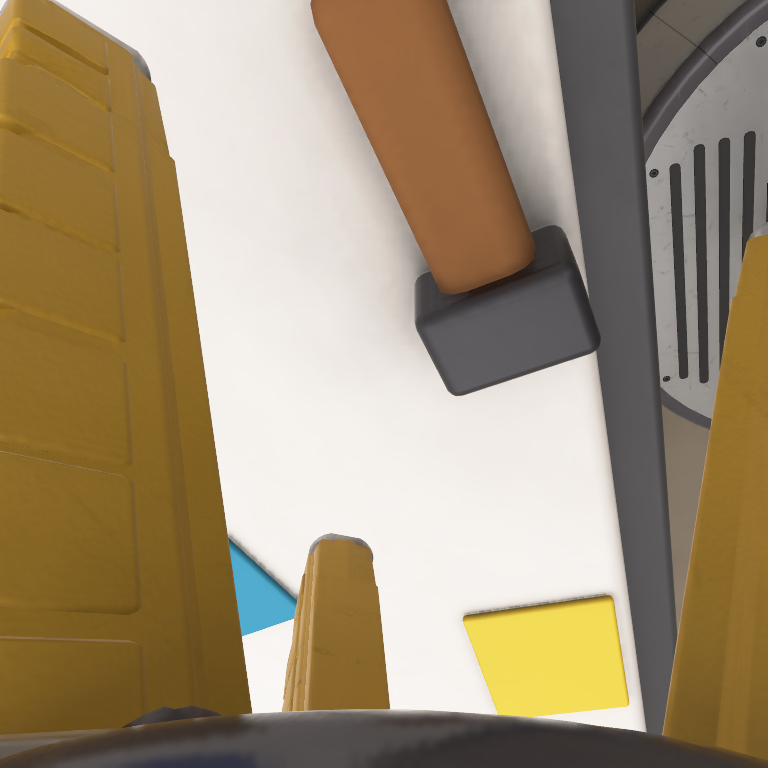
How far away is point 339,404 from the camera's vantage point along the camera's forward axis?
0.239 meters

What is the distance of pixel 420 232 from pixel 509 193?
0.078ft

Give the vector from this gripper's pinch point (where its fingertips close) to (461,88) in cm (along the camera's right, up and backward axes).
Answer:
(1.2, 5.5, -2.1)

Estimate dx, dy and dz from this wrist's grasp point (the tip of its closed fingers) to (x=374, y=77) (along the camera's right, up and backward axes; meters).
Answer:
(-0.007, 0.057, -0.018)

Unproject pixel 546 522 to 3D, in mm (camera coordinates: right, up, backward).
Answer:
(63, -54, -272)

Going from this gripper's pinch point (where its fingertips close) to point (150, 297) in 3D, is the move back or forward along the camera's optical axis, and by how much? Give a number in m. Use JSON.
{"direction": "back", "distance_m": 0.063}

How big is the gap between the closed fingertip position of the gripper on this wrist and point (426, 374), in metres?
0.096

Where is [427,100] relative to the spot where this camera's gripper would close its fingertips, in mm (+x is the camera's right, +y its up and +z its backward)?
(5, 53, -21)

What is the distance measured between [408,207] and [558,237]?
4.3 cm

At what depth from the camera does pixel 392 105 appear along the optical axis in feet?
0.516

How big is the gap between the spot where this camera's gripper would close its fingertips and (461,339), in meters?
0.055

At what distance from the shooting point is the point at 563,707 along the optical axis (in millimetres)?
349

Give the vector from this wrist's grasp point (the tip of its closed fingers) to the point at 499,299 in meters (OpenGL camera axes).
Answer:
(0.024, 0.011, -0.045)

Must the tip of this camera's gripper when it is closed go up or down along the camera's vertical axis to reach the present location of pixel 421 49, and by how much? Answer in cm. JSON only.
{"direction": "up", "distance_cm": 6.1}

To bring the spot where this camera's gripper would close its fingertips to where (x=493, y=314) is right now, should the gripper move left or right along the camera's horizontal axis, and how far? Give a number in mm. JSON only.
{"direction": "right", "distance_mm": 23}

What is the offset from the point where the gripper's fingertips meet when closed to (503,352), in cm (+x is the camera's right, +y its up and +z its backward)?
(2.7, -0.2, -5.5)

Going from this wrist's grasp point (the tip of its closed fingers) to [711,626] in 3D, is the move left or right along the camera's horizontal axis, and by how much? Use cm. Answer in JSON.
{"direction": "right", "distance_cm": 2.6}

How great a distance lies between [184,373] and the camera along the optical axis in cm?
7.1

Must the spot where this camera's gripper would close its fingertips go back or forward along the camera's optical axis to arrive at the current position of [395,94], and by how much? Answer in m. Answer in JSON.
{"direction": "forward", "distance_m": 0.020}

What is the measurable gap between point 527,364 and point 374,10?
0.095 m
